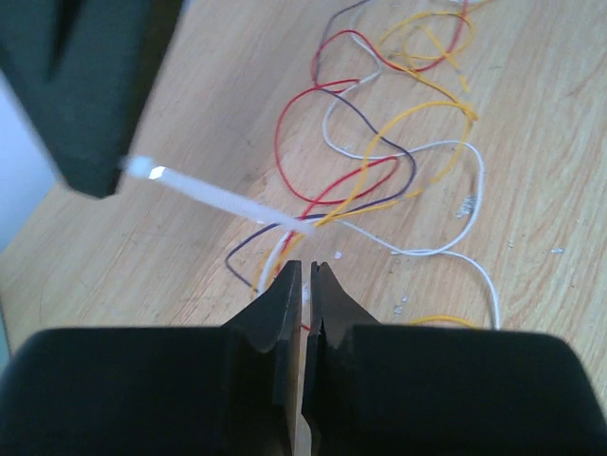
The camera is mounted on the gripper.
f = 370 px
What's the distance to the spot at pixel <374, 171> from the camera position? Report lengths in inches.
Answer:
10.6 inches.
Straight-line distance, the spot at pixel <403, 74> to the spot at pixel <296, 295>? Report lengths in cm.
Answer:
25.8 centimeters.
